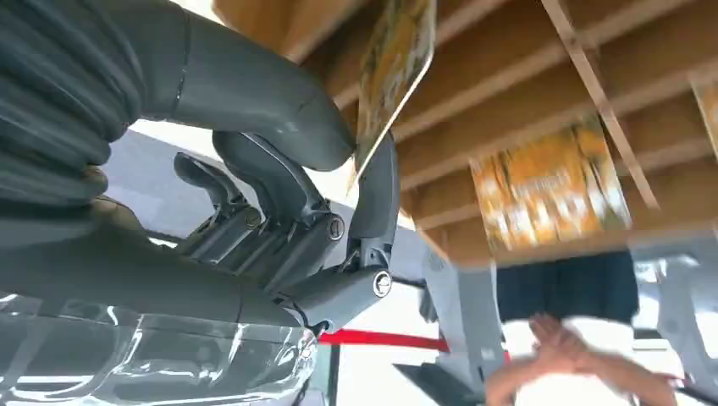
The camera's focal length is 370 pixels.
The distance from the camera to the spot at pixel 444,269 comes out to 4.7 feet.
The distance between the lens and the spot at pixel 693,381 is 8.9 feet.
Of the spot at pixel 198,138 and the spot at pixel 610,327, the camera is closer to the spot at pixel 198,138.
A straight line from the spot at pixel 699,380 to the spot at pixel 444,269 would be 8.8 feet long.
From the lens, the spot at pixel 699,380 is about 8.8 feet away.
